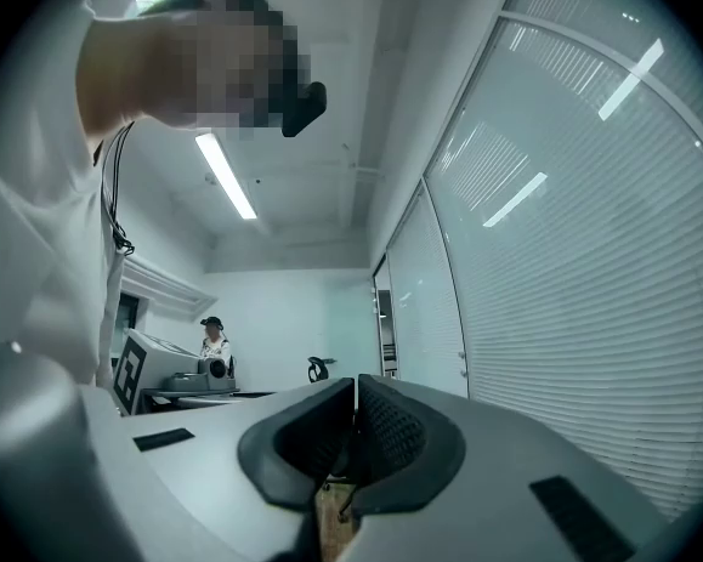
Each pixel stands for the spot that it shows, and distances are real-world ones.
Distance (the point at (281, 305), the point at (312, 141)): 2.3 m.
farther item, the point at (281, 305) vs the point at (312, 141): The point at (281, 305).
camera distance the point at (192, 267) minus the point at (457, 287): 1.6 m.
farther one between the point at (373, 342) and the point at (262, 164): The point at (373, 342).
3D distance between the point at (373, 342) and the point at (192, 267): 3.1 m.
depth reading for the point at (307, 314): 2.7 m.
